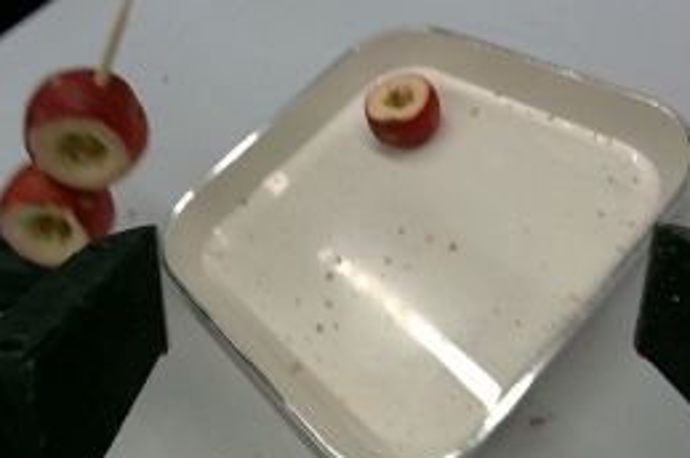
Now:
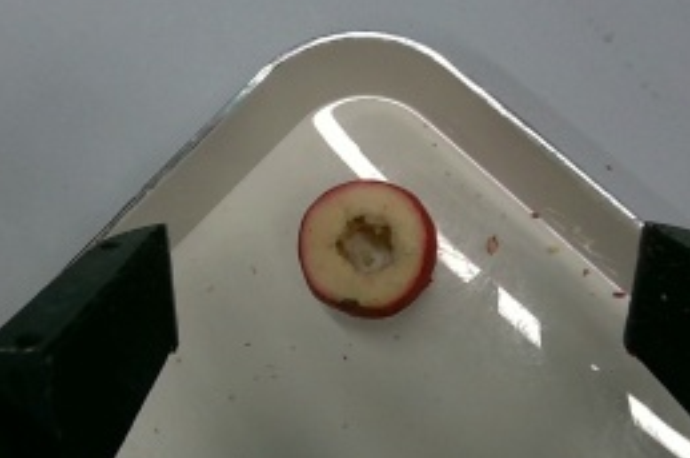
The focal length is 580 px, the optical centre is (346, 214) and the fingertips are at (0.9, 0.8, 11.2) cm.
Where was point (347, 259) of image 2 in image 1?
[388, 105]
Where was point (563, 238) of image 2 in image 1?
[515, 102]
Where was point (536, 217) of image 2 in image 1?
[499, 96]
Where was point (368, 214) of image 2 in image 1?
[400, 86]
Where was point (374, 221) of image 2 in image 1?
[403, 89]
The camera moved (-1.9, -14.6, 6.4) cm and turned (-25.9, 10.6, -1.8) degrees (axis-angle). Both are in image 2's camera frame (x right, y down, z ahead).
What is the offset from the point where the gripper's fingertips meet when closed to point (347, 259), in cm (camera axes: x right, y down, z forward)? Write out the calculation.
In image 1: (388, 105)
Lens distortion: small
Without the rotation = (388, 105) rotated by (25.9, -10.6, 1.8) degrees = (285, -218)
Parallax in y = -218 - 259 = -477 px
Pixels from centre = -218 - 214 = -432 px
Depth = (focal length × move down - pixels from centre × move ahead) / parallax = (580 × (-14.6) - (-432) × 6.4) / (-477) = (-8468 - (-2764.8)) / (-477) = -5703.2 / (-477) = 12.0 cm
Right of the camera = (x - centre x) × depth / focal length = (347 - 346) × 12.0 / 580 = 0.0 cm
Down from the camera = (y - centre y) × depth / focal length = (259 - 214) × 12.0 / 580 = 0.9 cm
From the fingertips = (right, down, depth) - fingertips = (0.0, 0.9, 12.0) - (0.9, 0.8, 11.2) = (-0.9, 0.1, 0.8) cm
Would closing now pinch that exact spot? maybe
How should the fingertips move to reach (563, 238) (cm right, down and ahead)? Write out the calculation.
In image 1: (515, 102)
Lens distortion: small
Without the rotation = (515, 102) rotated by (25.9, -10.6, 1.8) degrees = (434, -203)
Parallax in y = -203 - 238 = -441 px
Pixels from centre = -203 - 214 = -417 px
Depth = (focal length × move down - pixels from centre × move ahead) / parallax = (580 × (-14.6) - (-417) × 6.4) / (-441) = (-8468 - (-2668.8)) / (-441) = -5799.2 / (-441) = 13.2 cm
Right of the camera = (x - centre x) × depth / focal length = (563 - 346) × 13.2 / 580 = 4.9 cm
Down from the camera = (y - centre y) × depth / focal length = (238 - 214) × 13.2 / 580 = 0.5 cm
From the fingertips = (right, down, depth) - fingertips = (4.9, 0.5, 13.2) - (0.9, 0.8, 11.2) = (4.0, -0.3, 2.0) cm
Would closing now pinch that exact spot? no
